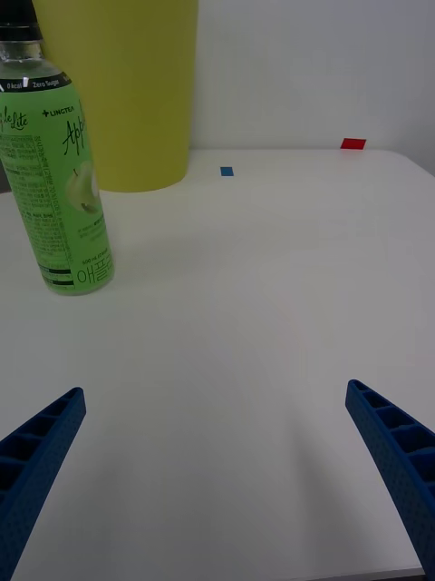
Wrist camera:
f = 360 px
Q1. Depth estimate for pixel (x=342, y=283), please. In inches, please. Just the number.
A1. 13.4

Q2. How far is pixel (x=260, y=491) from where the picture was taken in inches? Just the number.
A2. 7.6

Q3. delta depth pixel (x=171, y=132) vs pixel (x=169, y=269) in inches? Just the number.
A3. 4.3

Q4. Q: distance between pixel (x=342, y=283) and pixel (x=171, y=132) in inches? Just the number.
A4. 11.5

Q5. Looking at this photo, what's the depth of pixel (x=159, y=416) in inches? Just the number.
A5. 9.0

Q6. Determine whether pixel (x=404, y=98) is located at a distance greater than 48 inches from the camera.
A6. no

